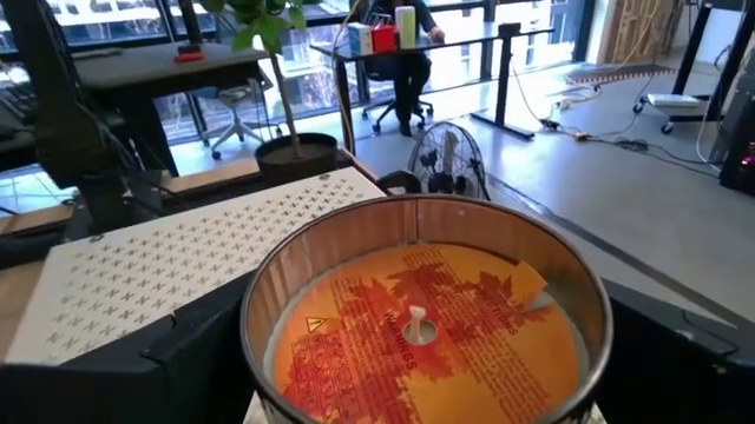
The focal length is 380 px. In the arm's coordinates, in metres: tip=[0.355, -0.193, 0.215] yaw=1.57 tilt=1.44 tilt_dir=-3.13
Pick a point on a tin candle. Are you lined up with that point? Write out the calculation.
Tin candle: pixel (419, 324)
Going straight down, the gripper lands at: (422, 279)
Offset right in the picture ≈ -0.002 m
Offset up in the picture ≈ -0.016 m
Picture right, in the arm's axes = (cos(yaw), sin(yaw)) = (cos(1.57), sin(1.57)) = (0.001, 1.000)
Picture up, in the arm's axes = (-sin(yaw), cos(yaw)) = (-1.000, 0.001)
Move = offset right × picture right + offset up × picture up = -0.002 × (0.001, 1.000) + (-0.016) × (-1.000, 0.001) = (0.016, -0.002) m
Goal = tip + move = (0.355, -0.193) + (0.016, -0.002) = (0.371, -0.195) m
Length of the move = √(0.016² + (-0.002)²) = 0.016 m
Lined up (within 0.02 m)? 0.016 < 0.02, so yes
